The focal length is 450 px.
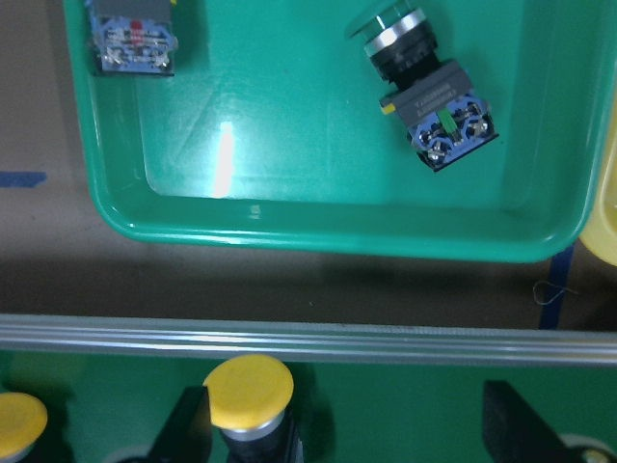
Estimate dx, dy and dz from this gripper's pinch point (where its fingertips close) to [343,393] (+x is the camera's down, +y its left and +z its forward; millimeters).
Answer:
(18, -3, 51)

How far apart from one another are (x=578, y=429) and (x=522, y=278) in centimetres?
8.2

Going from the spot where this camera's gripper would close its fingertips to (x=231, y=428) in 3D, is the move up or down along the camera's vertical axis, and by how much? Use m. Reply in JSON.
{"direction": "down", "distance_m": 0.021}

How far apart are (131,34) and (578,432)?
27.6 cm

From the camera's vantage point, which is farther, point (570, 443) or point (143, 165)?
point (143, 165)

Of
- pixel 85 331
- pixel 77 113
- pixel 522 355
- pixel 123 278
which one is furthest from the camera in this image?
pixel 123 278

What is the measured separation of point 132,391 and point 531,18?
26.4cm

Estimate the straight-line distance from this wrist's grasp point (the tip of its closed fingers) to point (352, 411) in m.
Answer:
0.06

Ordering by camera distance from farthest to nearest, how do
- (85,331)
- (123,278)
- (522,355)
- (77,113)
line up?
1. (123,278)
2. (77,113)
3. (85,331)
4. (522,355)

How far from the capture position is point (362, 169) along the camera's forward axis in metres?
0.24

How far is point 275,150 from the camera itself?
9.55 inches

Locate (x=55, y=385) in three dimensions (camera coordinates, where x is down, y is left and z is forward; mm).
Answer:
(80, 132, 227)

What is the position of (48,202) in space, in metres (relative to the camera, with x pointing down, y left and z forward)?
(-0.016, 0.161, 0.270)

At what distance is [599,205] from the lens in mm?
209

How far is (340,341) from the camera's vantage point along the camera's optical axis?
0.696 feet

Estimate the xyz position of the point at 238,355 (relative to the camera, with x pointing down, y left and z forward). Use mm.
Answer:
(59, 35, 208)

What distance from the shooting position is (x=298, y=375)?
0.21 metres

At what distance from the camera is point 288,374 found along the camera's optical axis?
0.20 metres

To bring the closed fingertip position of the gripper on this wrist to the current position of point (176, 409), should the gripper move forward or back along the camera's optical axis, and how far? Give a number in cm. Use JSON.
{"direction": "back", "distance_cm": 3.1}

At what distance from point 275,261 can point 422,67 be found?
136 millimetres

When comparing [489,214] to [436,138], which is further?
[489,214]

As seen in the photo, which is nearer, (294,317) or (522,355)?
(522,355)

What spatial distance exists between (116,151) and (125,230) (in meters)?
0.04

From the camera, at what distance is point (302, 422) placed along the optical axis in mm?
218

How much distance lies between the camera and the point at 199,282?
276 mm

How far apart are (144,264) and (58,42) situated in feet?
0.43

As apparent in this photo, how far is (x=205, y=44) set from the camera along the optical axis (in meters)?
0.23
